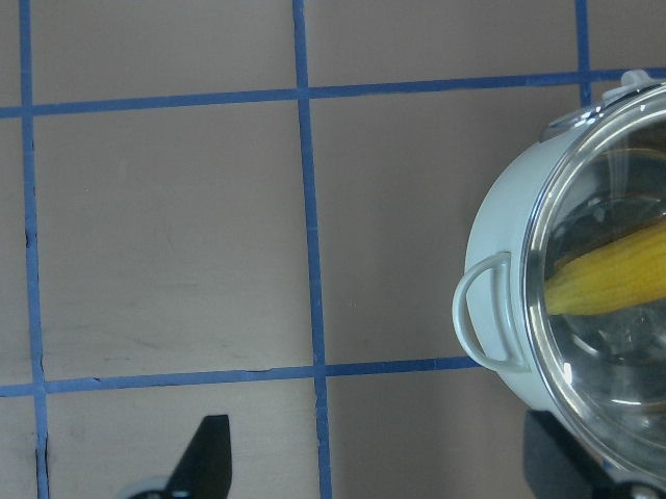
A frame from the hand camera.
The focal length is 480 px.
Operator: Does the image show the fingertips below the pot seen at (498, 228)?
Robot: yes
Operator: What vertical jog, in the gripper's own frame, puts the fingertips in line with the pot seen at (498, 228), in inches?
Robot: up: 2.2
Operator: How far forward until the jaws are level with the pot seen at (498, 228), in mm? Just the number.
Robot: 159
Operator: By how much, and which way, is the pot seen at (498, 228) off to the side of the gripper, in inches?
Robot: right: 3.7
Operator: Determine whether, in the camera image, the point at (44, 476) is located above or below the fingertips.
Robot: below
